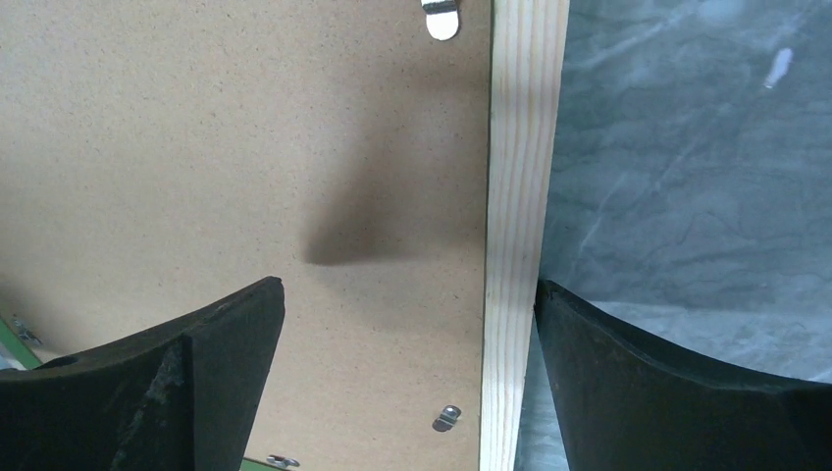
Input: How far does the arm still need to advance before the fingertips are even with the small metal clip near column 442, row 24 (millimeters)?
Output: 32 millimeters
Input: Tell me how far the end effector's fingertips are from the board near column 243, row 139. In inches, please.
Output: 3.0 inches
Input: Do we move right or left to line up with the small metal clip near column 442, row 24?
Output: Right
